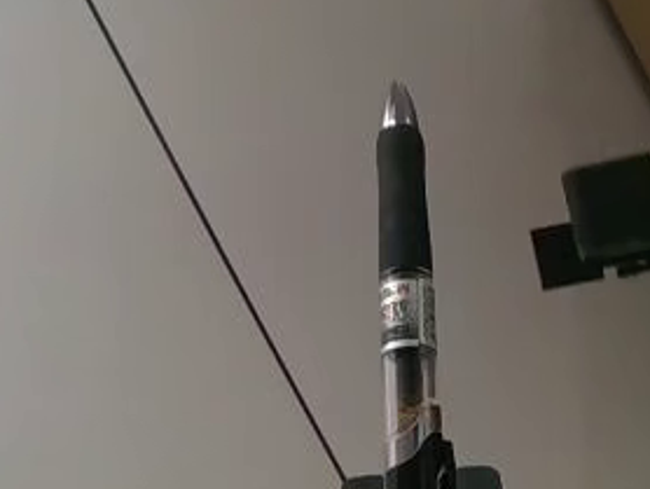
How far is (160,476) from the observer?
1.803ft

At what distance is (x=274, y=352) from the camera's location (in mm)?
620

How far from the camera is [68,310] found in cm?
54.7

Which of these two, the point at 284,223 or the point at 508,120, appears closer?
the point at 284,223

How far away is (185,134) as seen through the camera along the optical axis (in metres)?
0.624

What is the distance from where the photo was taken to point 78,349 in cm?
54.3

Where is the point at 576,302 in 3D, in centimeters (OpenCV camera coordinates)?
(22.4, 5.2, 81.3)

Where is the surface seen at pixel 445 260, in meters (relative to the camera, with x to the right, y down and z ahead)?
(0.096, 0.013, 0.733)

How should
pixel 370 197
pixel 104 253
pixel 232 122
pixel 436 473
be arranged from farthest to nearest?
pixel 370 197 > pixel 232 122 > pixel 104 253 > pixel 436 473

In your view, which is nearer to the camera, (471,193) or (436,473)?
(436,473)

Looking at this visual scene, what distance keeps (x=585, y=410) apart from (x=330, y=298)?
270mm

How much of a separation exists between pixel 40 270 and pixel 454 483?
42.3cm

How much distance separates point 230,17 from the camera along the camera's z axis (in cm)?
67.0

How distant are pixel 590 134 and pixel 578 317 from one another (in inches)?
7.75

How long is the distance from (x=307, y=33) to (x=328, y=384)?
0.269m

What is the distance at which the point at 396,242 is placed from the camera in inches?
7.17

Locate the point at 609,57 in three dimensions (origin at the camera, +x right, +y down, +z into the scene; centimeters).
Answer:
(30.2, -19.9, 95.3)

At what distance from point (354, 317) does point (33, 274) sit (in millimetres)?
228

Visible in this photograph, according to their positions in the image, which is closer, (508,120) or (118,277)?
(118,277)

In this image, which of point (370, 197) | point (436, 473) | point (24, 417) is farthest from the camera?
point (370, 197)

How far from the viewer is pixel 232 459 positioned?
0.580 metres

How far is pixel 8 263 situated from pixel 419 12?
1.394 ft

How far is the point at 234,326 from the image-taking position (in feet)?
1.993
